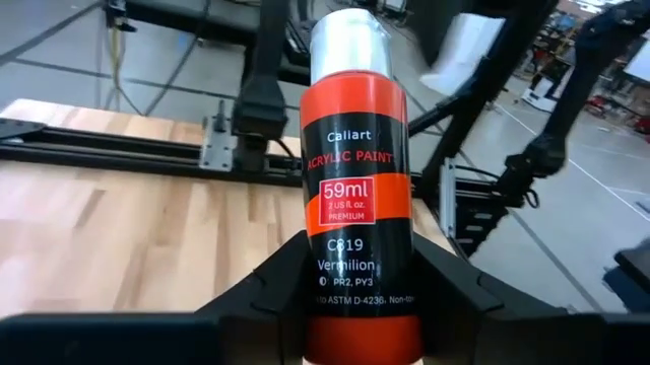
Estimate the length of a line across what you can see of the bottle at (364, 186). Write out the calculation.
Physical size ≈ 2.9 cm
Edges: (304, 188), (410, 186)
Size in pixels = √((410 - 304)² + (188 - 186)²) = 106 px
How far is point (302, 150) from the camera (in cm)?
9.8
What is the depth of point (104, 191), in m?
0.473
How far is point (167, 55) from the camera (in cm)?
293.4
